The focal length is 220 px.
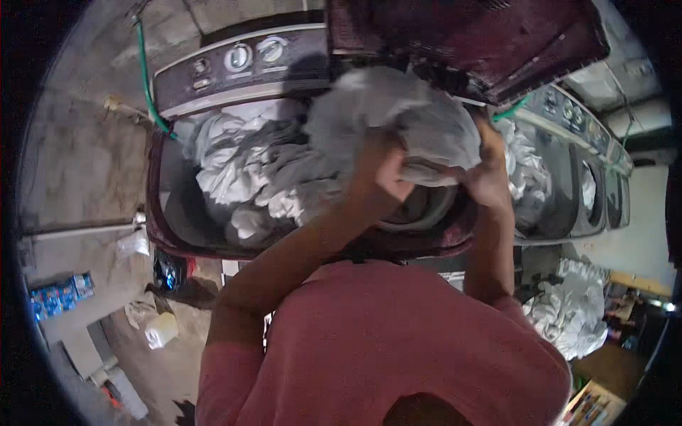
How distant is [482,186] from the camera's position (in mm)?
201

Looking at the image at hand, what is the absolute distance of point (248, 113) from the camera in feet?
1.807

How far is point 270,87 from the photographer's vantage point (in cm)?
39.5

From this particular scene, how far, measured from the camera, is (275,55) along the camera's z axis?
337 millimetres

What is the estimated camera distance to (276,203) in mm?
501

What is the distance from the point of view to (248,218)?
0.486m

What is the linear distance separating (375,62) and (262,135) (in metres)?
0.385

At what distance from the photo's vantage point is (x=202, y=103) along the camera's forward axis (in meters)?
0.388

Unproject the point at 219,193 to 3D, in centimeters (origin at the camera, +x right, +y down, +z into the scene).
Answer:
(-35.6, -5.6, 51.5)

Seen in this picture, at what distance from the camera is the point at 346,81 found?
0.821 feet

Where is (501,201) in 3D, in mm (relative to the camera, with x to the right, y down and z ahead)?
(182, -15, 215)

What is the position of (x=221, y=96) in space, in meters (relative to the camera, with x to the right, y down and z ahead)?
(-0.301, -0.273, 0.387)

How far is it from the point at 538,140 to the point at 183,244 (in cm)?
127.4

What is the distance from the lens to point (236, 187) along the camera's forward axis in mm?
502
